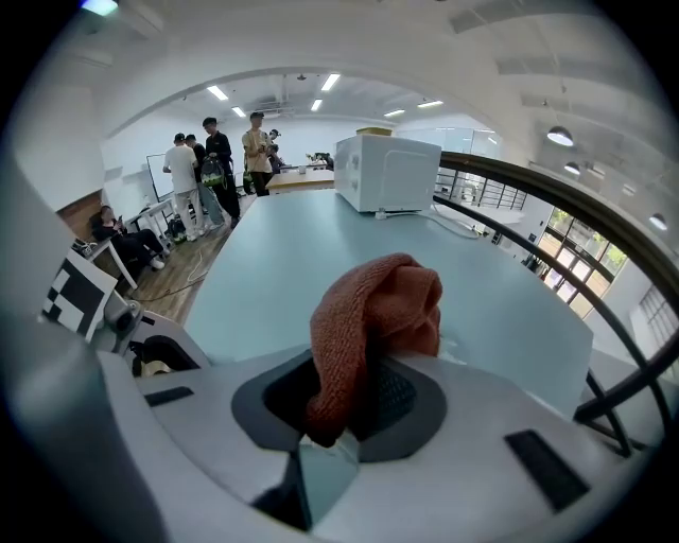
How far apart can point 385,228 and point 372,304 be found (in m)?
0.414

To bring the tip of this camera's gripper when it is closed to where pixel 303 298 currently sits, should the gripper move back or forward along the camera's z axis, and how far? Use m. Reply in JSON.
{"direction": "forward", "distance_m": 0.146}

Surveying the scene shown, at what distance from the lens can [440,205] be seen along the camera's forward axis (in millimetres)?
706

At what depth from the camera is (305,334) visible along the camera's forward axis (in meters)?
0.200

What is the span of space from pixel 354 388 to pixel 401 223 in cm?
51.3

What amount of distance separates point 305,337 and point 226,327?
0.124 m

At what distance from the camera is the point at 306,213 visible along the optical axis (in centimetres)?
57.0

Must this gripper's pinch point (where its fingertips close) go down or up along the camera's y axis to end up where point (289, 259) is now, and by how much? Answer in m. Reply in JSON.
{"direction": "up", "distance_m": 0.072}

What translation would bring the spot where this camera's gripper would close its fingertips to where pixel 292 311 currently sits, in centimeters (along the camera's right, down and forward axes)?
(-7.0, 1.2, 12.5)

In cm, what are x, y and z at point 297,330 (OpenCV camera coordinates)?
(-6.2, 8.4, 20.5)

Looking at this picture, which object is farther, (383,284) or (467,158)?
(467,158)

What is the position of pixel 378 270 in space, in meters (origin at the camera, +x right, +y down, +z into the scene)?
(0.021, 0.002, 0.097)

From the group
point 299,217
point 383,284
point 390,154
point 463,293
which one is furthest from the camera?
point 299,217

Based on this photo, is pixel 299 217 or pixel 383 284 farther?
pixel 299 217

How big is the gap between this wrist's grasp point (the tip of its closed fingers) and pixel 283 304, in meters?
0.159

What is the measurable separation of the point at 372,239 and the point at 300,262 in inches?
7.70

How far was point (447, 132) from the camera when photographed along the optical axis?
359.1cm

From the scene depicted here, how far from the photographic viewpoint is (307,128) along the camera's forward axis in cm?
429.7

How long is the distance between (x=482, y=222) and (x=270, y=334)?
0.795 metres

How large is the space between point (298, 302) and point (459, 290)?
0.950 ft

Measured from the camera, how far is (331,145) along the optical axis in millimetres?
4725

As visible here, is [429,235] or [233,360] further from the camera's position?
[429,235]

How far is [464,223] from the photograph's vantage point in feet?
1.735

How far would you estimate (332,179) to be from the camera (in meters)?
1.293

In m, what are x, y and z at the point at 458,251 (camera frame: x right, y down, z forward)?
(0.303, -0.043, 0.370)

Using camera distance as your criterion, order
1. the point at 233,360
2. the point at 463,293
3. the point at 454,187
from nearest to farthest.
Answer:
the point at 233,360
the point at 463,293
the point at 454,187

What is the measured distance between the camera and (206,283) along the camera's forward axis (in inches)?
10.72
